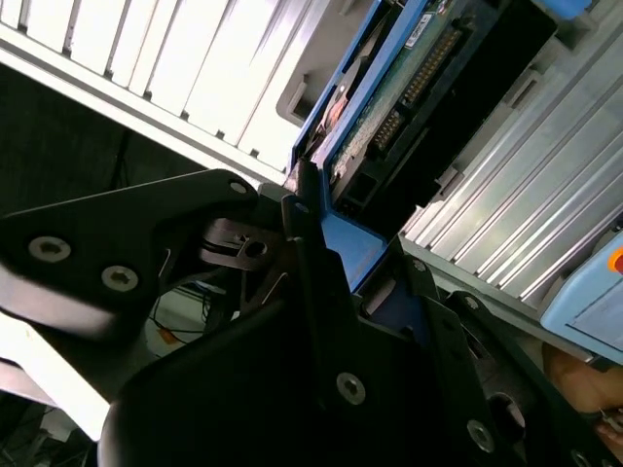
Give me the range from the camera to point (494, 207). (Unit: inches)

17.4 inches

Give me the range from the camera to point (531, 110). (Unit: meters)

0.386 meters

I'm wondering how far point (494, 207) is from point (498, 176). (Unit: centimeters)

3.9 centimeters

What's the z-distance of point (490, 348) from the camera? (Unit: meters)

0.111 meters

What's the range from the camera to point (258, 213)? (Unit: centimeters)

11.5 centimeters

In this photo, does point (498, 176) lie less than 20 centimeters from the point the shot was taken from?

no

